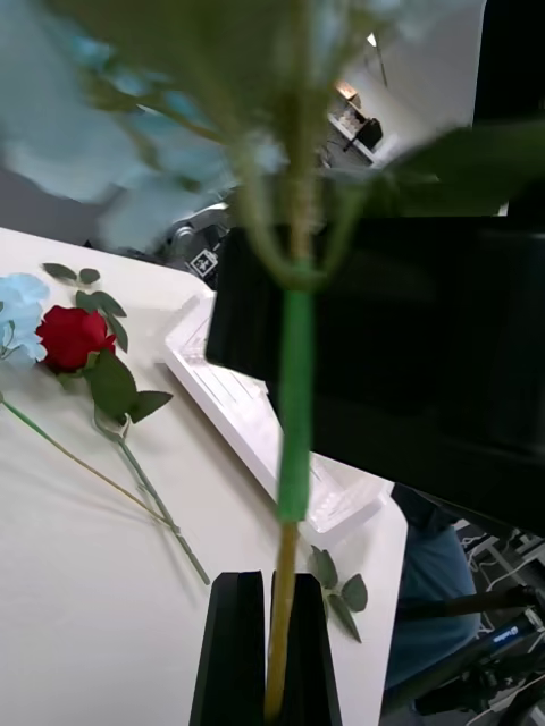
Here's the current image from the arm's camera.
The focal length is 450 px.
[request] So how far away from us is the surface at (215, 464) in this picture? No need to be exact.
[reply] Relative to the camera, the surface at (215, 464) sits at a depth of 22 inches.
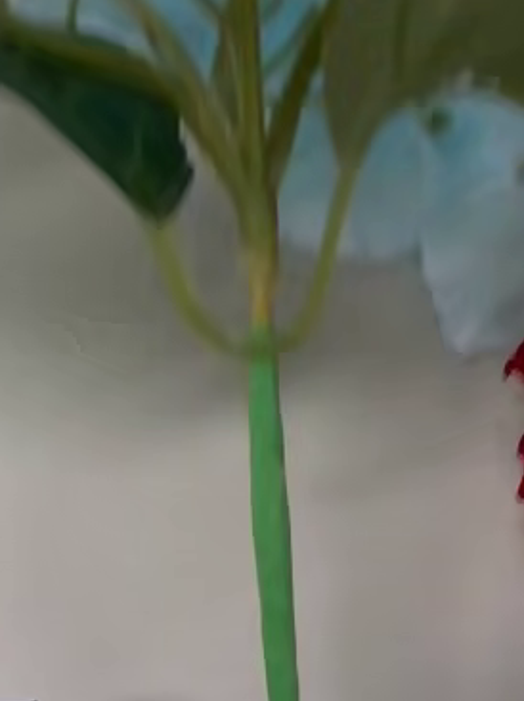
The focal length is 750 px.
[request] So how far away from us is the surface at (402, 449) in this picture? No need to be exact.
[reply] Relative to the camera, the surface at (402, 449) sits at a depth of 5 inches.
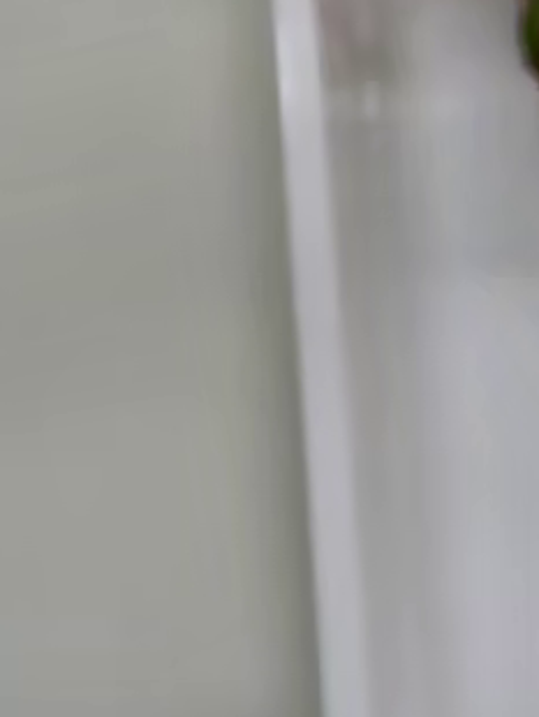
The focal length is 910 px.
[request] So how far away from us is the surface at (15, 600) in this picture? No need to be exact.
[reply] Relative to the camera, the surface at (15, 600) sits at a depth of 13 inches.
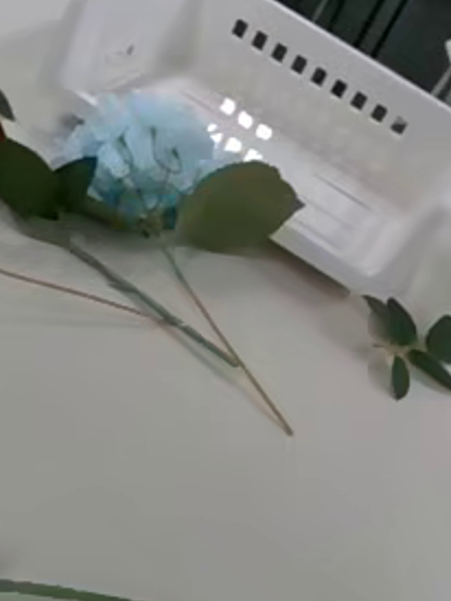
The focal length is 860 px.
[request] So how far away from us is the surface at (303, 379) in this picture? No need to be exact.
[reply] Relative to the camera, the surface at (303, 379) sits at a depth of 26 inches.
